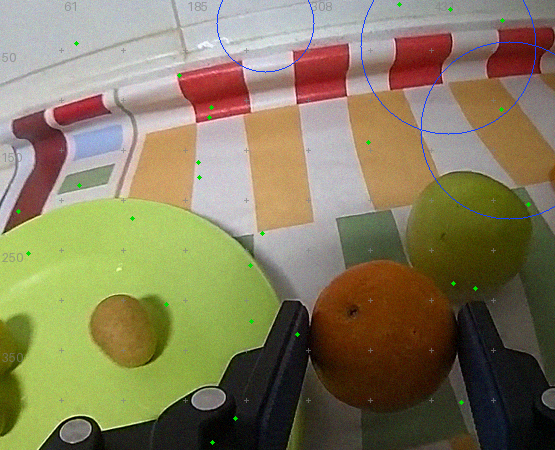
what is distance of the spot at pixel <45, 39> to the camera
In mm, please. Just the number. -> 279
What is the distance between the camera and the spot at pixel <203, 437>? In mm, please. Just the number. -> 73
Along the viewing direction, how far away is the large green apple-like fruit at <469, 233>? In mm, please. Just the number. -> 153
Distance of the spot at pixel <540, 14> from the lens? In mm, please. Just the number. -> 263
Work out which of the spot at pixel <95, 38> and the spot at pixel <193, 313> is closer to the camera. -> spot at pixel <193, 313>
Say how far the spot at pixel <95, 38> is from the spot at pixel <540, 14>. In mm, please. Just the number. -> 315
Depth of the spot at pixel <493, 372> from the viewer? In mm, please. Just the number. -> 81
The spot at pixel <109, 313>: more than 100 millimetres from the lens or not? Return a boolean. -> true
